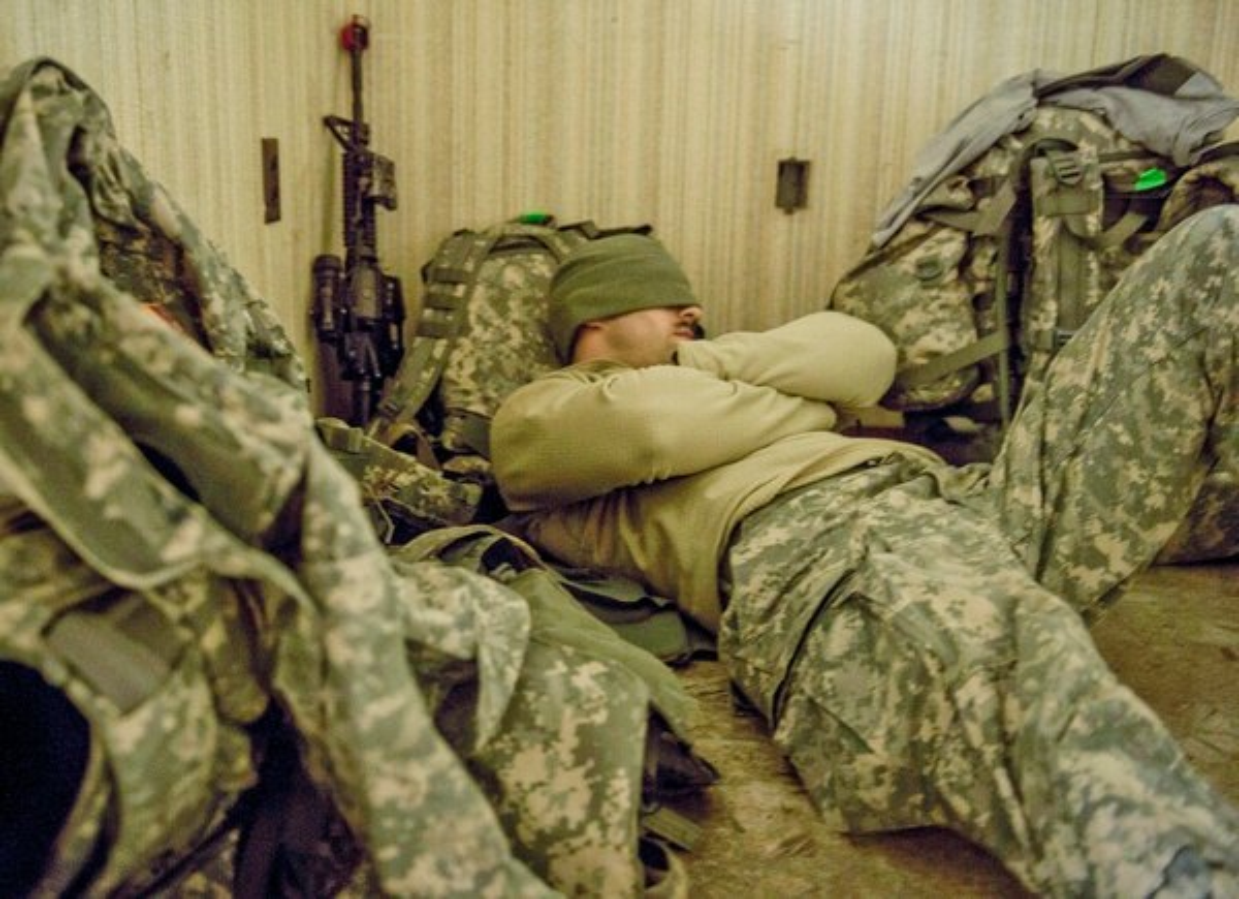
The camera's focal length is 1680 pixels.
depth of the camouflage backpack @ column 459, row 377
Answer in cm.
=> It's 294.6 cm away.
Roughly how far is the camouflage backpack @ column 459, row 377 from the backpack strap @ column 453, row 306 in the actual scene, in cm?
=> Looks like 13.7 cm.
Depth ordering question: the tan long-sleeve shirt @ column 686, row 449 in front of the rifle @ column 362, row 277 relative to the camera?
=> yes
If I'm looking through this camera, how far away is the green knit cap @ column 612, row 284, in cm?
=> 280.4 cm from the camera.
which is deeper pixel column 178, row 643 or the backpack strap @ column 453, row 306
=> The farther one is the backpack strap @ column 453, row 306.
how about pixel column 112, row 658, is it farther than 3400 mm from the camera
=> no
